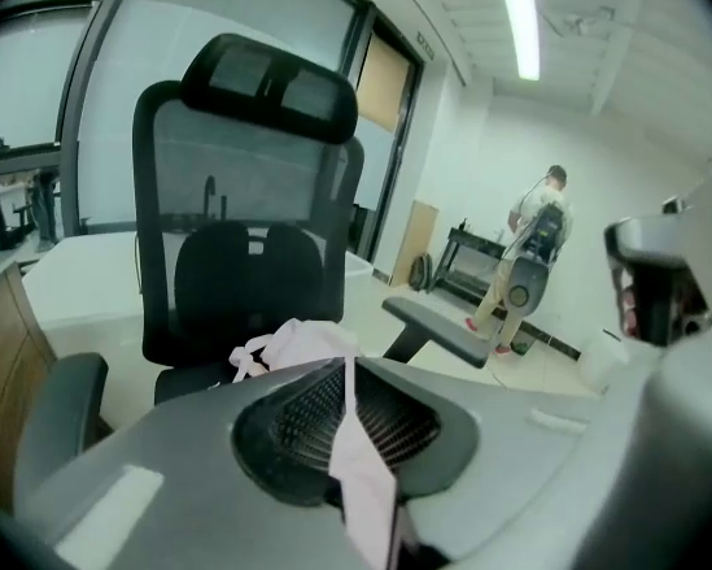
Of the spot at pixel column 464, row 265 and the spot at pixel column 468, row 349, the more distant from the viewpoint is the spot at pixel column 464, row 265.
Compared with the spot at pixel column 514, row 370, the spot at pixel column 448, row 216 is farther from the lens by 93 centimetres.
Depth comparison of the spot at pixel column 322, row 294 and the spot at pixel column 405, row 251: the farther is the spot at pixel column 405, row 251.
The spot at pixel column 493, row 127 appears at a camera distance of 168 centimetres.
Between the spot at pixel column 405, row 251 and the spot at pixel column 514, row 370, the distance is 157 centimetres.
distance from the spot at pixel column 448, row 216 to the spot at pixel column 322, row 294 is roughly 233 centimetres
